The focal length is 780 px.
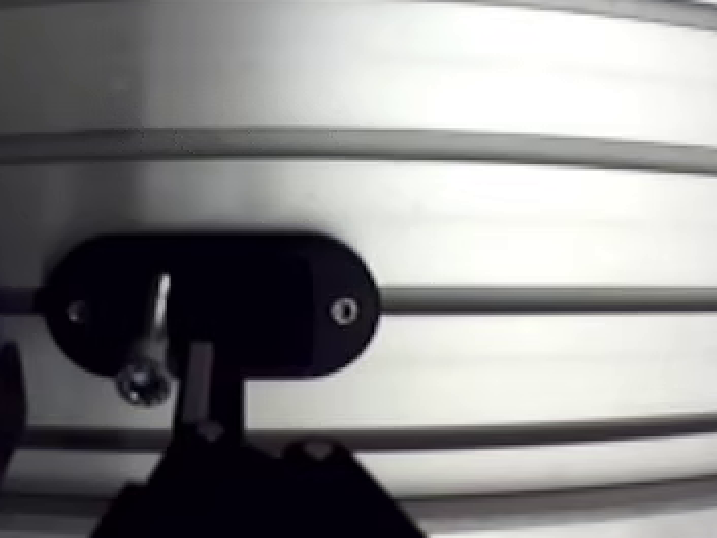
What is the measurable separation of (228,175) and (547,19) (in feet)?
0.369

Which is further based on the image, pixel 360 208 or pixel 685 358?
pixel 685 358

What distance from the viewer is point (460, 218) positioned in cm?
24.7

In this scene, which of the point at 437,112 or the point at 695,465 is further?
the point at 695,465

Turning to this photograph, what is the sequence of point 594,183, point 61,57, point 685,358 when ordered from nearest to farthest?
1. point 61,57
2. point 594,183
3. point 685,358

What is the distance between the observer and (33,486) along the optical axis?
0.831 feet

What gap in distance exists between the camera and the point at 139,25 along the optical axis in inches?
8.62

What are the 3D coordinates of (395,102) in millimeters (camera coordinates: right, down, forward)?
(12, -51, 235)

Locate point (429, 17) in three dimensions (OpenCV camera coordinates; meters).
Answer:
(0.023, -0.077, 0.229)

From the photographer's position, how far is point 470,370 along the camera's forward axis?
0.261 m

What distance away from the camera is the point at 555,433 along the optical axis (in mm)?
278

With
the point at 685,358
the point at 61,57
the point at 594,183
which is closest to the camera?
the point at 61,57

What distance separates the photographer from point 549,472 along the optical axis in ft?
0.908

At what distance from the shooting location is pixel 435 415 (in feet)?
0.863

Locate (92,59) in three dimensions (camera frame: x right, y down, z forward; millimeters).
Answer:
(-79, -64, 220)

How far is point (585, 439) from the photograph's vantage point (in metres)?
0.278

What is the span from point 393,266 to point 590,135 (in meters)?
0.079

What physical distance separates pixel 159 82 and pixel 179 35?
0.016 meters

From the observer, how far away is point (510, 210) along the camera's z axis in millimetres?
249

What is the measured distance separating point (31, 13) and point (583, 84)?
0.573 feet

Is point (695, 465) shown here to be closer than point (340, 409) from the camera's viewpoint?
No

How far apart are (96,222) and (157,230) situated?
1.9cm

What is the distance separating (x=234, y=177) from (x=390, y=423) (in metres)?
0.098
